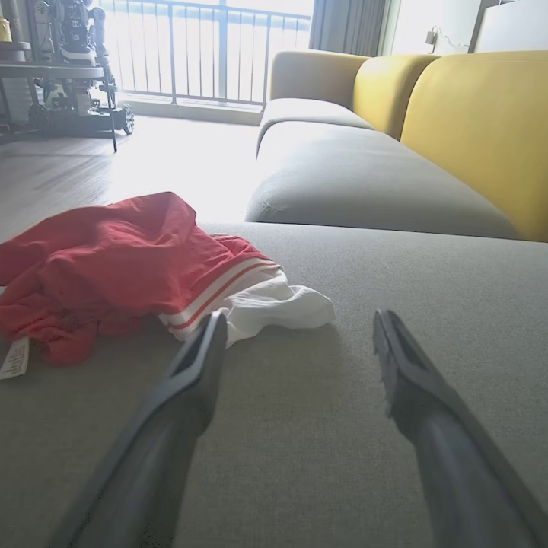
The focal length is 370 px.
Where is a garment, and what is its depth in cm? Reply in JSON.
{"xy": [116, 263], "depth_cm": 26.1}
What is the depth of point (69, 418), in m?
0.232
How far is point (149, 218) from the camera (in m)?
0.336
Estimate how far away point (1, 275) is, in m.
0.308
